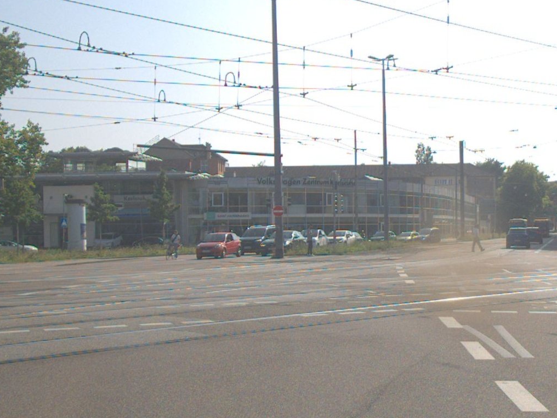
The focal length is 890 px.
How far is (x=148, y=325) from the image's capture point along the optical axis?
14.5 metres

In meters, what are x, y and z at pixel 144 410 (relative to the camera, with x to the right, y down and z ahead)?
(-1.17, 1.68, 7.85)

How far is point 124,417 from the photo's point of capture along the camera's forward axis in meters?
7.56

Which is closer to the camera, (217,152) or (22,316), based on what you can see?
(22,316)

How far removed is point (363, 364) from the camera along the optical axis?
10226mm

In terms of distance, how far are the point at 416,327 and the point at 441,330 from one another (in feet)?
1.38

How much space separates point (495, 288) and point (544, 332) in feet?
27.4

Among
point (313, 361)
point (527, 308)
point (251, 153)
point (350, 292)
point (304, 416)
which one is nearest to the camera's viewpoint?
point (304, 416)

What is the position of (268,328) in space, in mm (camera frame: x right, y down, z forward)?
(-150, 1738, 13554)

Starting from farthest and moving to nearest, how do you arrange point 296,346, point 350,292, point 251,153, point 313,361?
point 251,153, point 350,292, point 296,346, point 313,361

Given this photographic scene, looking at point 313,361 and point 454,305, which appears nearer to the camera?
point 313,361

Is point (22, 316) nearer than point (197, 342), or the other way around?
point (197, 342)

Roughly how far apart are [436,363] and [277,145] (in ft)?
125

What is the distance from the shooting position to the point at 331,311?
53.4ft

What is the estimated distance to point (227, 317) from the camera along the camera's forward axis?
15472 millimetres

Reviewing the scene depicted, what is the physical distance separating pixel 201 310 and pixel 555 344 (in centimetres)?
745

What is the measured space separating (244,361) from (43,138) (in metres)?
65.5

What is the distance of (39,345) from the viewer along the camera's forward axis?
12101 millimetres

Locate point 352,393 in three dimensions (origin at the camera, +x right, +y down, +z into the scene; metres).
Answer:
(0.70, 1.68, 8.36)

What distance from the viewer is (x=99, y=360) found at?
1048 cm

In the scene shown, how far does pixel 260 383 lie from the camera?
29.6 feet

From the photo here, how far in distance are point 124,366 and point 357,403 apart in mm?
3247

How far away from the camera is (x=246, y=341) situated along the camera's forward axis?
39.9 ft
